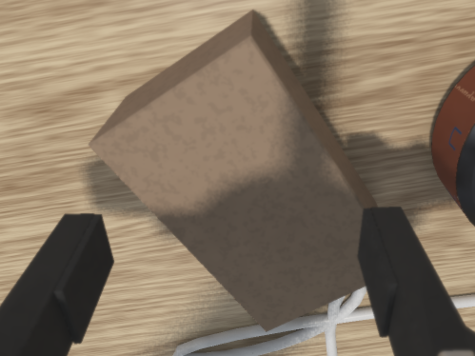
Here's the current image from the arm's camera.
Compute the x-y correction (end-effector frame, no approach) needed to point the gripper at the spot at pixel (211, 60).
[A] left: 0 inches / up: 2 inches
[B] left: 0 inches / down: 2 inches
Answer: [A] left: 0 inches / up: 2 inches
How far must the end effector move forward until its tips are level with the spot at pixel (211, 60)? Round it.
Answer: 1 inch
